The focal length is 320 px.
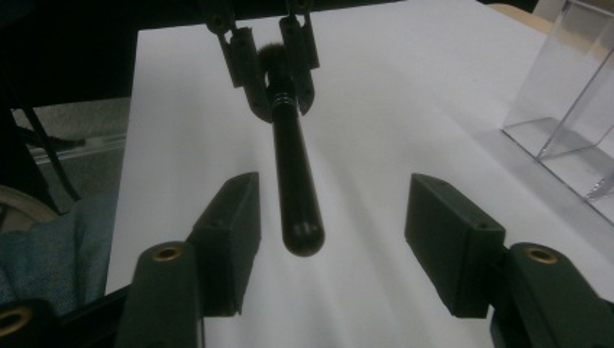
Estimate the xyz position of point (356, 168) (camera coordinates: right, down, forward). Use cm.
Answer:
(3.8, -0.4, 23.6)

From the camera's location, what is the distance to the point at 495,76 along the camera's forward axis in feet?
1.082

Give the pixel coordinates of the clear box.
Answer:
[572,94]

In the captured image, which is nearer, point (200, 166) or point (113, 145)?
point (200, 166)

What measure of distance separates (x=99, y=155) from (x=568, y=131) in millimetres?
1500

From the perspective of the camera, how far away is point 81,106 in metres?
1.539

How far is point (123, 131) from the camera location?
1.397 m

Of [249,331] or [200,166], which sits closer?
[249,331]

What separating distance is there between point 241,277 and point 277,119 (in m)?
0.075

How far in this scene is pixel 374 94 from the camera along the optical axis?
0.306 metres

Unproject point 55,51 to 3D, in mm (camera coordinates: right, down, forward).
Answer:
(-907, -443, 1131)

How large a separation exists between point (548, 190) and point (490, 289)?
0.196 m

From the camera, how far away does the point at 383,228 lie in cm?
19.9

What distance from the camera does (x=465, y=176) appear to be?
0.755ft

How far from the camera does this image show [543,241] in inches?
7.51

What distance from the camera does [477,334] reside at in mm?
155

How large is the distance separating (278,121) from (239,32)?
0.040 m

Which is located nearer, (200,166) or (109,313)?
(109,313)
